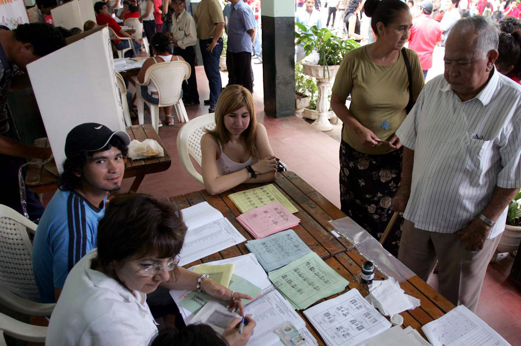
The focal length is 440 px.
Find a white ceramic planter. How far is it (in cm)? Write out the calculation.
Position in the image: (323, 91)
Endpoints: (321, 65), (324, 130)
Apparent size = √((324 − 321)² + (130 − 65)²) = 65 px
True size ≈ 67.4 cm
Distance = focal length × true size ÷ apparent size = 440 × 67.4 ÷ 65 = 456.2 cm
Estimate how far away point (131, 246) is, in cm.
124.3
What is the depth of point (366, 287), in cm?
155.4
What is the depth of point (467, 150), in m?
1.641
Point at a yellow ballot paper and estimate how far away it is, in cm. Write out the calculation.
Position in the image: (260, 198)
Endpoints: (228, 196), (290, 202)
Apparent size = √((290 − 228)² + (202 − 196)²) = 62 px
True size ≈ 29.6 cm
Distance = focal length × true size ÷ apparent size = 440 × 29.6 ÷ 62 = 210.1 cm
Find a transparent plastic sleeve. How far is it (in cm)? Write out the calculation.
Position in the image: (372, 249)
Endpoints: (333, 220), (406, 278)
Apparent size = √((406 − 333)² + (278 − 220)²) = 93 px
True size ≈ 36.4 cm
Distance = focal length × true size ÷ apparent size = 440 × 36.4 ÷ 93 = 172.2 cm
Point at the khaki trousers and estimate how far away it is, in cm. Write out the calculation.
Position in the image: (450, 261)
Endpoints: (402, 235), (482, 283)
Apparent size = √((482 − 402)² + (283 − 235)²) = 93 px
True size ≈ 39.4 cm
Distance = focal length × true size ÷ apparent size = 440 × 39.4 ÷ 93 = 186.4 cm
